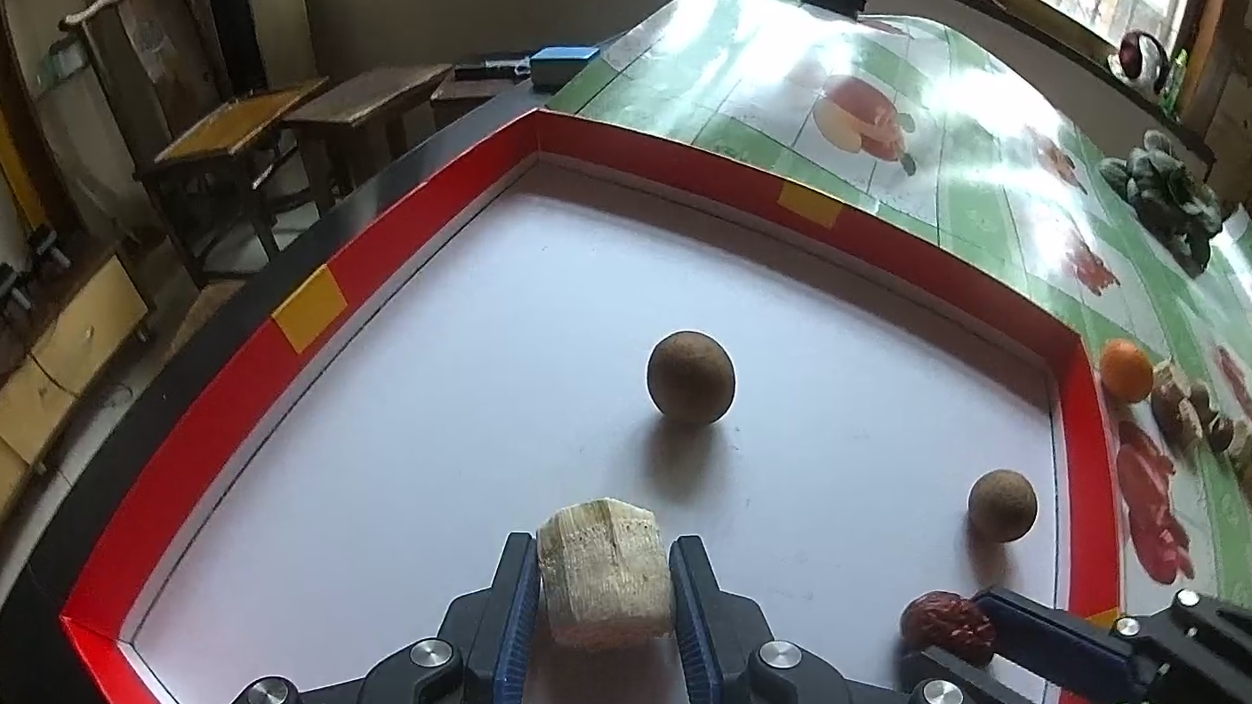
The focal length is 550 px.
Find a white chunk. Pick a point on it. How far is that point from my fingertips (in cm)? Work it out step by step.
Where the fingertips would meet: pixel (600, 566), depth ≈ 13.1 cm
White chunk: pixel (605, 587), depth ≈ 10.2 cm
Forward = object depth − fingertip depth = 10.2 − 13.1 = -2.9 cm
Right of the fingertips ≈ 0.1 cm
Down from the fingertips ≈ -0.3 cm
Distance = √(forward² + right² + down²) = √((-2.9)² + 0.1² + (-0.3)²) = 2.9 cm
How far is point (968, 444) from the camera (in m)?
0.16
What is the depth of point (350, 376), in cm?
16.2
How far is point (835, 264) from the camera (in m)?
0.20
